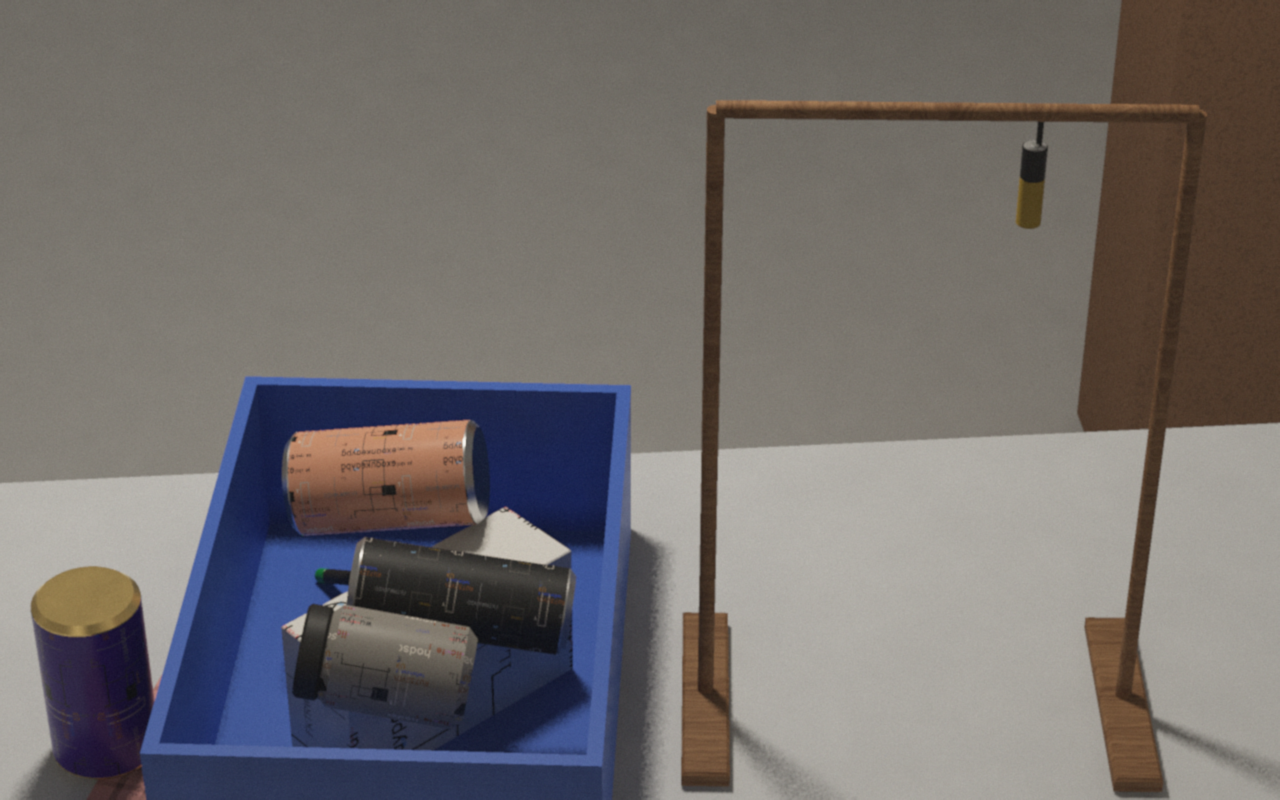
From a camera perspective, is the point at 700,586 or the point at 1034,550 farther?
the point at 1034,550

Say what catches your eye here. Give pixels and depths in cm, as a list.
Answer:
- can (467, 592): 166.9 cm

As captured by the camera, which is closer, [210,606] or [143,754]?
[143,754]

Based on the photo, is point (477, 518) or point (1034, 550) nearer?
point (477, 518)

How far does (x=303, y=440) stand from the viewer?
177.3cm

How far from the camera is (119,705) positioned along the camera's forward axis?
1701 millimetres

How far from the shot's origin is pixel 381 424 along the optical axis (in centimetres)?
189.4

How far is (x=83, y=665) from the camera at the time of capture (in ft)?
5.499

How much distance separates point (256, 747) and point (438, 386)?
0.371 m

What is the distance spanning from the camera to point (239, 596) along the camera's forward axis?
1.831 metres

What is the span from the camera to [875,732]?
5.808ft

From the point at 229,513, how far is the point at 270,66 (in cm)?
236.9

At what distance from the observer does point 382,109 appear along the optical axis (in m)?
3.966

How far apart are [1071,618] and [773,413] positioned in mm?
1489

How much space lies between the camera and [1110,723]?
5.773 ft

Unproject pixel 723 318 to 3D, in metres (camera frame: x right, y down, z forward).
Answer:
(0.105, -0.102, 3.516)

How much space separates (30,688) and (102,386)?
5.309 feet

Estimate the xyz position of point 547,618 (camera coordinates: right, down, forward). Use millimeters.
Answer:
(-55, 130, 1671)
